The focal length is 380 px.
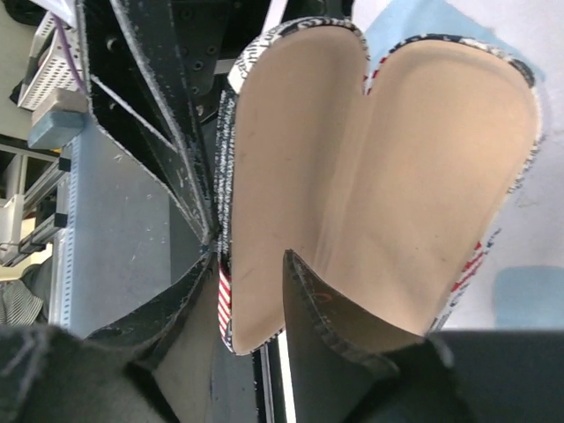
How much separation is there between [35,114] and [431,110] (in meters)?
0.931

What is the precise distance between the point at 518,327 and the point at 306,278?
174 millimetres

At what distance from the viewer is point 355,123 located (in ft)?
0.497

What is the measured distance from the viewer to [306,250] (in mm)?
177

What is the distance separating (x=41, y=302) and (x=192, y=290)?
0.990 m

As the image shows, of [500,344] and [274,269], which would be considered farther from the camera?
[274,269]

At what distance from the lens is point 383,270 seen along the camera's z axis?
164 mm

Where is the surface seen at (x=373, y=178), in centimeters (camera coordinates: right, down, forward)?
(3.6, -1.3, 15.7)

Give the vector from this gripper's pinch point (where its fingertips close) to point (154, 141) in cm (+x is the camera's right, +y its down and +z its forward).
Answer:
(-4.1, -4.9, 0.8)

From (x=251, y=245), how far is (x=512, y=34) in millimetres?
225

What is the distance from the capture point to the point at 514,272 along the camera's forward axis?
8.99 inches

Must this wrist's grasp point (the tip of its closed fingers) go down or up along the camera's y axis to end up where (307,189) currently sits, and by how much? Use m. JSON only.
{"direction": "up", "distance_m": 0.028}

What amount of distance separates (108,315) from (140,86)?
49.9cm

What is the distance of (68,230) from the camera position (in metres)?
0.728

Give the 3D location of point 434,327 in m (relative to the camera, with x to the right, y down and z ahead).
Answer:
(0.059, 0.045, 0.151)

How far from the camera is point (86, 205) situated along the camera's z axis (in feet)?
2.241

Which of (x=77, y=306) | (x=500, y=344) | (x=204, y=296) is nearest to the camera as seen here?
(x=500, y=344)

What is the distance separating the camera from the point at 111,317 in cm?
54.7

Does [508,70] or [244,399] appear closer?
[508,70]

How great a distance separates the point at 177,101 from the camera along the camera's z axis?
125 mm

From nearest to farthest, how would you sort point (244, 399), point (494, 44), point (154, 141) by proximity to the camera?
point (154, 141)
point (494, 44)
point (244, 399)

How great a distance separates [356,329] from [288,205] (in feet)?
0.274

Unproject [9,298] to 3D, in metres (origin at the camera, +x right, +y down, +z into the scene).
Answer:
(-0.745, 0.237, 0.974)

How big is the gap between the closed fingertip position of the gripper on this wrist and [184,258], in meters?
0.320

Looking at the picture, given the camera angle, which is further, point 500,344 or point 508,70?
point 508,70

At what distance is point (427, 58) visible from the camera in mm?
126

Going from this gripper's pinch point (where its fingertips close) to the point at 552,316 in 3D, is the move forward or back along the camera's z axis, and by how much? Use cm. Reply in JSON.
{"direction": "forward", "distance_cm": 6.5}
